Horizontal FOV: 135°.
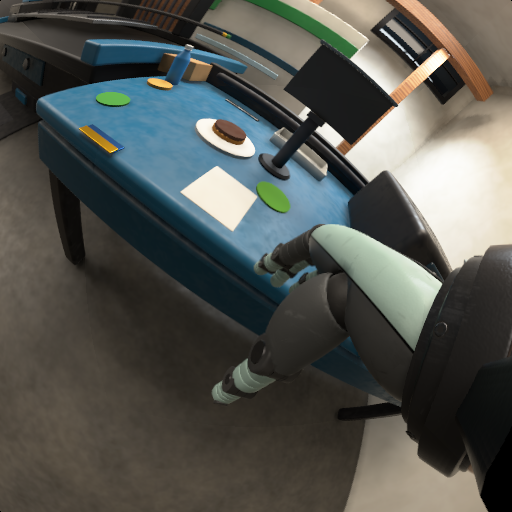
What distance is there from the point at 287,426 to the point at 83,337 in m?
1.258

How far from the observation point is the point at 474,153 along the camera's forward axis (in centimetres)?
171.4

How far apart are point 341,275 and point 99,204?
0.548m

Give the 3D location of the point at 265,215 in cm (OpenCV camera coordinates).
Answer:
(2.2, -9.6, 50.7)

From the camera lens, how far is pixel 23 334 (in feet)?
1.794

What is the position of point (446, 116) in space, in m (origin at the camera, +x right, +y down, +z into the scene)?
(3.758, -2.752, 2.461)

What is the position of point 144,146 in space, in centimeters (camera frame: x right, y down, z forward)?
(-25.0, -24.5, 40.1)

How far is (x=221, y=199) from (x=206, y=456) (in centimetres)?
118.0

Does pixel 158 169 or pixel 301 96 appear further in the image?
pixel 301 96

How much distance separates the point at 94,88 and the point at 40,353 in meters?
1.099

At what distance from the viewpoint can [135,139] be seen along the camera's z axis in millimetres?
396

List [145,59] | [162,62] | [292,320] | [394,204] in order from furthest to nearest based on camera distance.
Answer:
[162,62], [145,59], [394,204], [292,320]

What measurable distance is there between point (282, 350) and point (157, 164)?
445mm

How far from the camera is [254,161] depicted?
0.632 metres

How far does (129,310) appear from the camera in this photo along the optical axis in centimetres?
96.4

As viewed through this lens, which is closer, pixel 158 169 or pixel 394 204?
pixel 158 169

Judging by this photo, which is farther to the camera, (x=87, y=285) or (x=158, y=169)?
(x=87, y=285)

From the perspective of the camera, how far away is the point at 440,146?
99.78 inches

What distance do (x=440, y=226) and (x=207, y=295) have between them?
2.788 m

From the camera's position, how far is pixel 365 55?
240.1cm

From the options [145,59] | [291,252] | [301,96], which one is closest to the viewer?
[291,252]

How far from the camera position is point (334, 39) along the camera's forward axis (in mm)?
1153

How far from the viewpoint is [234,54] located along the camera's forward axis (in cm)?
147.9
